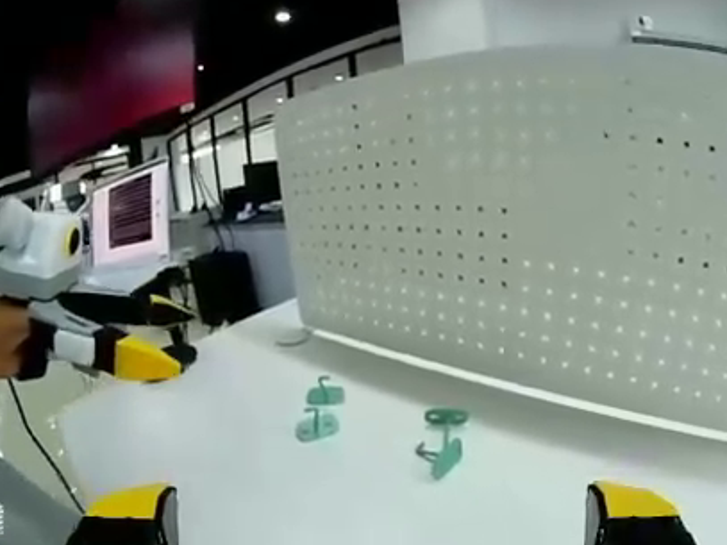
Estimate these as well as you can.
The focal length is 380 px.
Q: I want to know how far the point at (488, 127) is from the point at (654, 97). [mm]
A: Approximately 168 mm
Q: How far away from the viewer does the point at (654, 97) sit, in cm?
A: Approximately 23 cm
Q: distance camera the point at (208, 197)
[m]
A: Approximately 5.05 m
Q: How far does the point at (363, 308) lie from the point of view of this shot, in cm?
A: Approximately 52 cm
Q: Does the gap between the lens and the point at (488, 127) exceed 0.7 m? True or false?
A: False
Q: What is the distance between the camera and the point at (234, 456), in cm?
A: Approximately 34 cm
